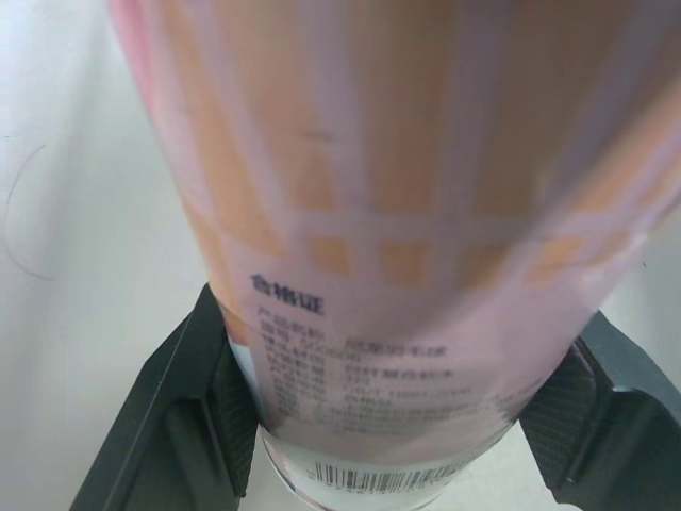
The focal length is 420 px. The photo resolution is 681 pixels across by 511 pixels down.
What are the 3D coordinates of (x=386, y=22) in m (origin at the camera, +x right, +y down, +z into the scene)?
(0.004, -0.020, 0.036)

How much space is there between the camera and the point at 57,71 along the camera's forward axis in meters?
0.171

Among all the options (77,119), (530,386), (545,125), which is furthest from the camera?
(77,119)

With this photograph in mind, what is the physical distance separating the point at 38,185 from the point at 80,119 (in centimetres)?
3.1

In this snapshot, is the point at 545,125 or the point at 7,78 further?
the point at 7,78

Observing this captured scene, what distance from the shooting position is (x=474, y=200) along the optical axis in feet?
0.147

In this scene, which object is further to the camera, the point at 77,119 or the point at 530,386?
the point at 77,119

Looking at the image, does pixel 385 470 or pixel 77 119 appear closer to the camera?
pixel 385 470

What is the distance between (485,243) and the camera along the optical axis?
0.048 meters

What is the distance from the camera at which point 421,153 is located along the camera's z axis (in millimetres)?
42

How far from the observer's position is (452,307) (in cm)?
5.3

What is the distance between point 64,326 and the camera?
129mm

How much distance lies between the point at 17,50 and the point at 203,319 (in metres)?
0.185

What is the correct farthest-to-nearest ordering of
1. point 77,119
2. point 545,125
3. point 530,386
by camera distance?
point 77,119, point 530,386, point 545,125

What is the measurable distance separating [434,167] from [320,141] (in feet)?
0.039

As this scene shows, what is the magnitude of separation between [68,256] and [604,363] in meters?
0.153

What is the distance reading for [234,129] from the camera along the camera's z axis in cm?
4.6

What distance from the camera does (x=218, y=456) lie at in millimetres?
63

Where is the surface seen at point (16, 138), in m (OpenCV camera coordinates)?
(-0.125, -0.045, 0.159)

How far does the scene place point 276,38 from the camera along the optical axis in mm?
39

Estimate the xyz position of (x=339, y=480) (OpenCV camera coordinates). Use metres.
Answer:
(0.000, 0.037, 0.068)
